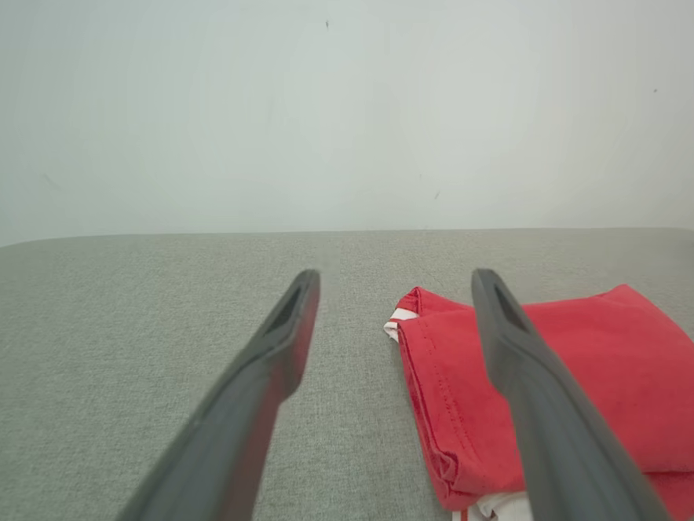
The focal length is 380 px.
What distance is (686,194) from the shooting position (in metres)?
0.688

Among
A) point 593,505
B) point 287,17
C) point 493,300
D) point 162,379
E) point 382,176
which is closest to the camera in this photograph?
point 593,505

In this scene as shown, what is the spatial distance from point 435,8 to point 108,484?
0.640 m

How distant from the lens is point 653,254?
17.58 inches

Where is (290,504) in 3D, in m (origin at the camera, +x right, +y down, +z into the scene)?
(-0.029, 0.126, 0.195)

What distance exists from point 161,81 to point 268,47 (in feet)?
0.519

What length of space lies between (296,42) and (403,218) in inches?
12.35

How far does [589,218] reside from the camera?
2.289 feet

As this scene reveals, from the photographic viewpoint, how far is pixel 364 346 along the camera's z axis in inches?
11.20

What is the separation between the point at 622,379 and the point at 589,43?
1.959 feet

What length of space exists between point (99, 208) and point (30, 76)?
0.194 m

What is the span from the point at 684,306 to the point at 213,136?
0.639m

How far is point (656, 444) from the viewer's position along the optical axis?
0.597 ft

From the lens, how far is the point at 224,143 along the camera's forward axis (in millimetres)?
603

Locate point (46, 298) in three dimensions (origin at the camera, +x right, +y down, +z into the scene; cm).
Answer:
(-26.3, 3.3, 35.5)

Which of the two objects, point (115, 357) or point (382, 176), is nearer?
point (115, 357)

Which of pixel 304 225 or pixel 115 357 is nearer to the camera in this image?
pixel 115 357

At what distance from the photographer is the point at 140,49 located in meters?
0.545

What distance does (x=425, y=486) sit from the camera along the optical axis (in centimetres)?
19.8

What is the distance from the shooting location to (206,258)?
16.29 inches

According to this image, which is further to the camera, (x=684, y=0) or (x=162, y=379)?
(x=684, y=0)

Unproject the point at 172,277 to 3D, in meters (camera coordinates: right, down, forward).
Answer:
(-0.164, 0.016, 0.378)

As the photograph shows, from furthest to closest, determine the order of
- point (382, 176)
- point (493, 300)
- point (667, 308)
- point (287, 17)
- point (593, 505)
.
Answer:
point (382, 176), point (287, 17), point (667, 308), point (493, 300), point (593, 505)
